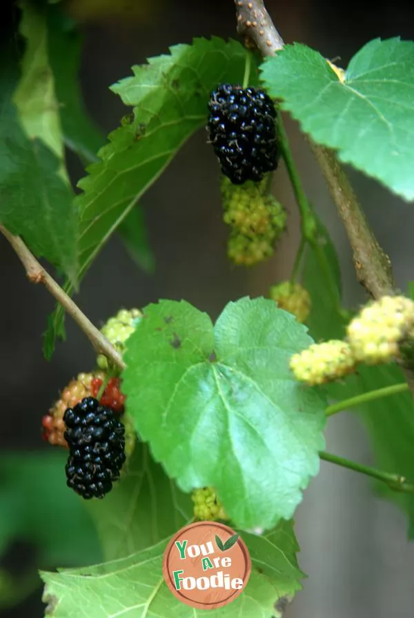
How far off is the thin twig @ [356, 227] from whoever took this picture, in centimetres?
20.9 centimetres
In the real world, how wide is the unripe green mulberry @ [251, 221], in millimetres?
15 millimetres
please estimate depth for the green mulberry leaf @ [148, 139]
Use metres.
0.227 metres
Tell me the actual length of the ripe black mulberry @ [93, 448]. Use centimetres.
2.1 centimetres
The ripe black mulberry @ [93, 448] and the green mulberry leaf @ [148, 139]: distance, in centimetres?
7.3 centimetres
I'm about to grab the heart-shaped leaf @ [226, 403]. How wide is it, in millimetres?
49 millimetres
